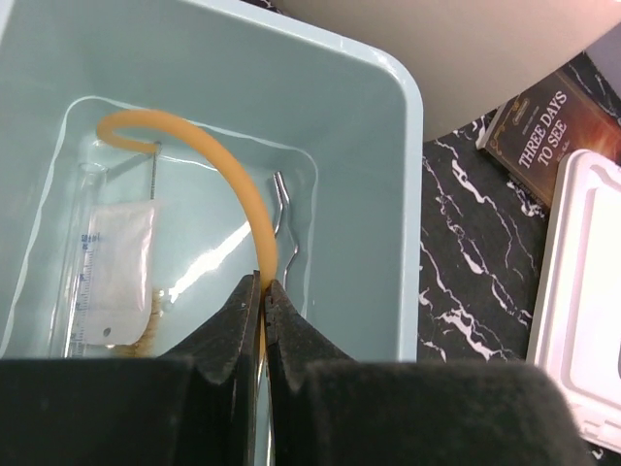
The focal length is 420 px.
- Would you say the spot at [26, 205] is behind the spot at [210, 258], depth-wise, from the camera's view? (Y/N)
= N.
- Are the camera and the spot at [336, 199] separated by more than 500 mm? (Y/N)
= N.
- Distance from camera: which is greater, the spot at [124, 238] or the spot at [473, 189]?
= spot at [473, 189]
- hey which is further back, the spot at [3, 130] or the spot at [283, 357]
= spot at [3, 130]
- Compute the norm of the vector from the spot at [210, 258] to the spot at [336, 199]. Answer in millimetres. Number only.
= 105
